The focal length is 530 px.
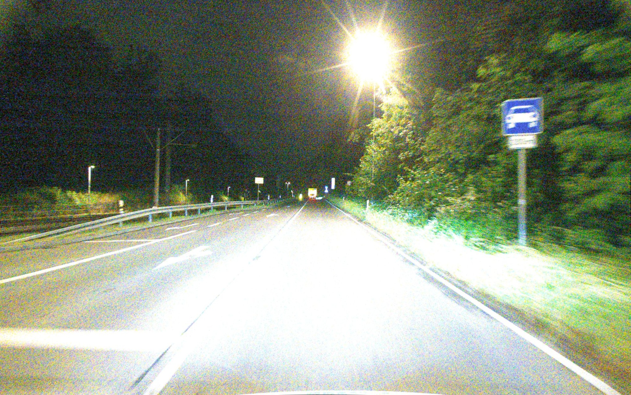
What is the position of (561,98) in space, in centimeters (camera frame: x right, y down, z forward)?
(457, -173, 1009)

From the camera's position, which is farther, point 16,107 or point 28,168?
point 28,168

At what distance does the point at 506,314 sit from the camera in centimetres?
682

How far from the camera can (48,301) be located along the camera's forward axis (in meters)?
7.15

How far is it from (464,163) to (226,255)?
7738mm

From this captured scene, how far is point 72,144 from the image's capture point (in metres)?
59.1

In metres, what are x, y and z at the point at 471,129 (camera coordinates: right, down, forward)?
(4.16, -1.70, 14.67)

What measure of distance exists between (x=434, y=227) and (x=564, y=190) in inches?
175

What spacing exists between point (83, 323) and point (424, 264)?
7509 mm

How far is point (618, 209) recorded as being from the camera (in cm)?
926

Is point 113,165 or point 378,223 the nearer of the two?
point 378,223

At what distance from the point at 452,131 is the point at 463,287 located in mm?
9306

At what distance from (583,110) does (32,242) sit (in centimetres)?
1491

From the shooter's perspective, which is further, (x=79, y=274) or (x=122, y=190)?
(x=122, y=190)

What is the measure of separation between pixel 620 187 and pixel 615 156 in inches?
48.8

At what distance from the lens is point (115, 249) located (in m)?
14.5

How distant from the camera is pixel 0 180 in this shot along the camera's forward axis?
46479mm

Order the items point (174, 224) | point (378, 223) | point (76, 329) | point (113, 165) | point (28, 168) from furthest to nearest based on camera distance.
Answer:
point (113, 165)
point (28, 168)
point (174, 224)
point (378, 223)
point (76, 329)

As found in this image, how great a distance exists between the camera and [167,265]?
35.7 ft

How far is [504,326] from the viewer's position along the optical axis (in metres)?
6.20

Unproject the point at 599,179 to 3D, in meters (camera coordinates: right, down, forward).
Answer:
(4.41, -0.23, 8.39)

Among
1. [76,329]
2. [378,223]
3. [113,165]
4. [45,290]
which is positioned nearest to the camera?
[76,329]

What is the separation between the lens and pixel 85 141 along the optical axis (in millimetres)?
58929
